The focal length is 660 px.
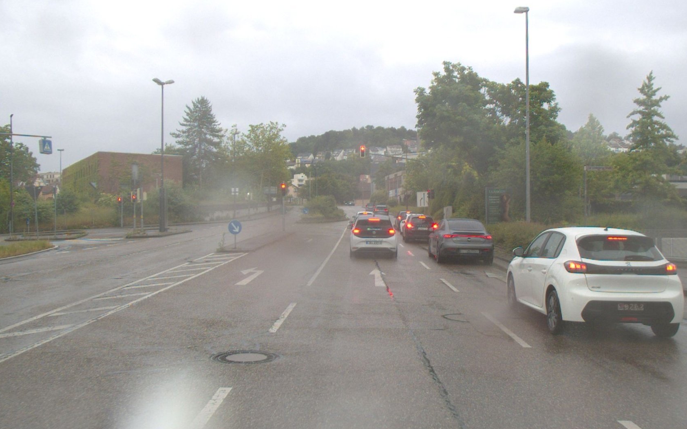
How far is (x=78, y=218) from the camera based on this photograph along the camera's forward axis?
65846mm

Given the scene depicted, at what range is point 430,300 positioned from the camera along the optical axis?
493 inches

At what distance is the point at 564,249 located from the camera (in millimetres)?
8477

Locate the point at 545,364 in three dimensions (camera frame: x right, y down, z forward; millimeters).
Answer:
(2174, 1538, 6982)

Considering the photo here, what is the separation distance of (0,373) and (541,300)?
23.6 ft

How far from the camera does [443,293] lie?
13294 millimetres

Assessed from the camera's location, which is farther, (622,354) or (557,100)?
(557,100)

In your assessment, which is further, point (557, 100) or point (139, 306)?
point (557, 100)

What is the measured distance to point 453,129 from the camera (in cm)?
3972

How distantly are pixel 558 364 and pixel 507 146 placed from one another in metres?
25.6

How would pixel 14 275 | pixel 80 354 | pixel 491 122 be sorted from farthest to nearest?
pixel 491 122 → pixel 14 275 → pixel 80 354

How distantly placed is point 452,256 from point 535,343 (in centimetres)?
1348

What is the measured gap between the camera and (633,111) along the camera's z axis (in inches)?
1743

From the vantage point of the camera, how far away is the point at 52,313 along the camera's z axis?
419 inches

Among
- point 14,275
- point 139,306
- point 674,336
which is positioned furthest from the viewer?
point 14,275

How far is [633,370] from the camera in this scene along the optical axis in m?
7.62

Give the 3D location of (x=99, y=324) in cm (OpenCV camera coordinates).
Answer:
(-349, 150, 955)

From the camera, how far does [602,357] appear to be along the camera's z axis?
24.7 ft

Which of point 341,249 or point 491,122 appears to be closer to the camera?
point 341,249

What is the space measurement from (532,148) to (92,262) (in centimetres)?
2036

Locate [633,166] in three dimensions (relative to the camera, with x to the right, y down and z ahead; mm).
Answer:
(19649, -3073, 43917)

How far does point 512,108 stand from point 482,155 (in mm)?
3686

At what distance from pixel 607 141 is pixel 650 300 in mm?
72214
